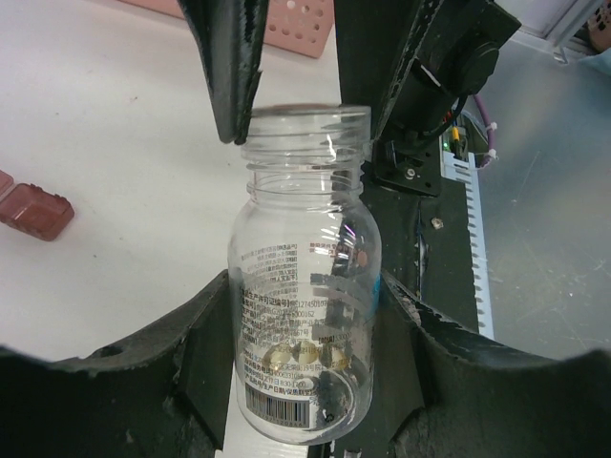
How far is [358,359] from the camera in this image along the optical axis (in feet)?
0.374

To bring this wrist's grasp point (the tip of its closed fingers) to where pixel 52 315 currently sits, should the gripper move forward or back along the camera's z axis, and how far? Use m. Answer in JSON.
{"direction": "forward", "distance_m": 0.084}

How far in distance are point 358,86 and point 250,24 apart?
0.044 meters

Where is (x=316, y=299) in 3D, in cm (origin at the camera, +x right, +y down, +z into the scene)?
(0.1, 2.0, 10.4)

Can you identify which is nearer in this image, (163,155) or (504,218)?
(163,155)

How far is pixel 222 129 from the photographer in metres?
0.100

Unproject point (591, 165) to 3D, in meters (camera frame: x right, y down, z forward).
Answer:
(0.342, -0.077, 0.450)

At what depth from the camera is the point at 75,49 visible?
0.346 meters

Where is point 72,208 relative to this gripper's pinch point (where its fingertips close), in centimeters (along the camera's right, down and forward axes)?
(-16.3, -3.3, 10.6)

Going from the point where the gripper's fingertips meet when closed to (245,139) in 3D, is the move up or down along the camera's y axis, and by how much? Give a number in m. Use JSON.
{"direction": "up", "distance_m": 0.043}

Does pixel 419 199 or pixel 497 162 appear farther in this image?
pixel 497 162

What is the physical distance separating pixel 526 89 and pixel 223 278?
0.538m

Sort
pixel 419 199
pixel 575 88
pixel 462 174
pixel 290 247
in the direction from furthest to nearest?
pixel 575 88 > pixel 462 174 > pixel 419 199 > pixel 290 247

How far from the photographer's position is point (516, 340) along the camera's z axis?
304mm

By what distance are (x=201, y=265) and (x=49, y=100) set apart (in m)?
0.200

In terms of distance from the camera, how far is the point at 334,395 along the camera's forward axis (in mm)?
112

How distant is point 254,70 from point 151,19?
383mm

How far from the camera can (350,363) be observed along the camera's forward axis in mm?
112

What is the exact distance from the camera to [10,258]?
0.800ft

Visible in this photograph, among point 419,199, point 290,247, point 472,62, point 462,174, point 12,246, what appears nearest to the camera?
point 290,247

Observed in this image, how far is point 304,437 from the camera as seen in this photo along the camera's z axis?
0.114 metres

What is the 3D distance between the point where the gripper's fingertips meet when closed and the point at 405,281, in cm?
18.0

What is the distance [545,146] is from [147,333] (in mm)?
500

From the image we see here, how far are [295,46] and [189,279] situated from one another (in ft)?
0.951

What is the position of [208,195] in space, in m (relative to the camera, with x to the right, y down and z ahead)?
(-0.084, -0.027, 0.305)

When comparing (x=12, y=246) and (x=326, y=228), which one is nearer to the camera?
(x=326, y=228)

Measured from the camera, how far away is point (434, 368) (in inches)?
2.89
